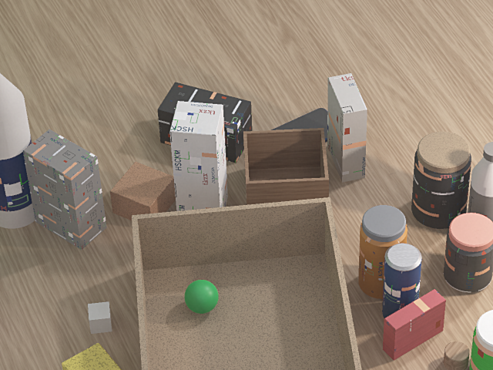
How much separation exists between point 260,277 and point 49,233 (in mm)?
350

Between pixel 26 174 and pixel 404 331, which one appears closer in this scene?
pixel 404 331

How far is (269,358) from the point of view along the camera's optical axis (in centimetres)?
240.7

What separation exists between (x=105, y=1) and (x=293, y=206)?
723 mm

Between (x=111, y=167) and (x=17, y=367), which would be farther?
(x=111, y=167)

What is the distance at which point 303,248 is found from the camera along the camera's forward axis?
8.311ft

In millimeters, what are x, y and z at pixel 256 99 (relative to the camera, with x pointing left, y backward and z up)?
(-18, -2798, 146)

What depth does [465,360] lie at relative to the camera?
2367mm

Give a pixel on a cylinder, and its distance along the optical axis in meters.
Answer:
(456, 356), 2.366 meters

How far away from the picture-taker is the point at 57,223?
2.568 metres

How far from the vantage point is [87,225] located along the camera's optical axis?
2550 millimetres

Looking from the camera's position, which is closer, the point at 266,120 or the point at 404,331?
the point at 404,331

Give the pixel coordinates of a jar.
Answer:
(469, 253)

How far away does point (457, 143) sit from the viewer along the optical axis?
2512 mm

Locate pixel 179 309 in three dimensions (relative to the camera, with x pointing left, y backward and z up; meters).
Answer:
(0.102, -2.476, -0.188)

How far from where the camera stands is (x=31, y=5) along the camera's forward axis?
299.2 cm

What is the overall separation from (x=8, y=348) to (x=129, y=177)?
0.348 meters

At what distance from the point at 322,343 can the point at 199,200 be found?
1.018ft

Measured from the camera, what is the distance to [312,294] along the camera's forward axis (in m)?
2.490
